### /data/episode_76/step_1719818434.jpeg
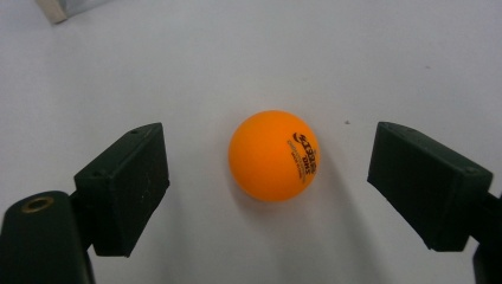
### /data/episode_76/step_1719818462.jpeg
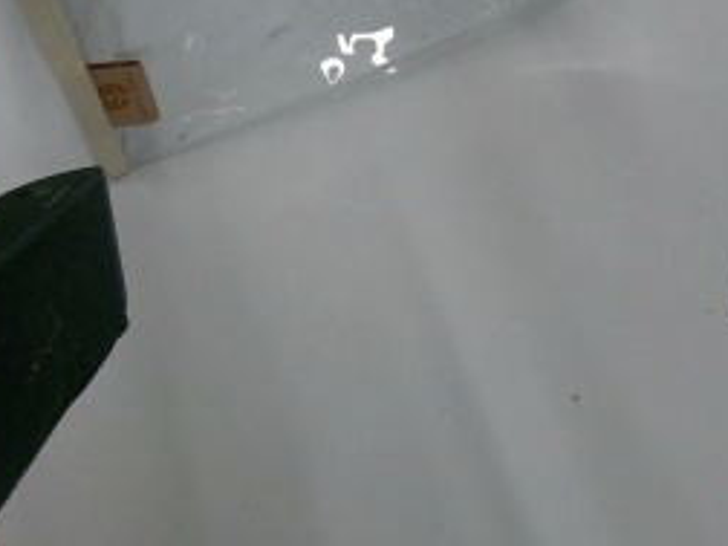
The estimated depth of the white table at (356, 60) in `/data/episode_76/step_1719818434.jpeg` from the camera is 15.1 cm.
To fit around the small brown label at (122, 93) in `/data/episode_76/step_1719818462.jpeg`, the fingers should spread 1.8 cm.
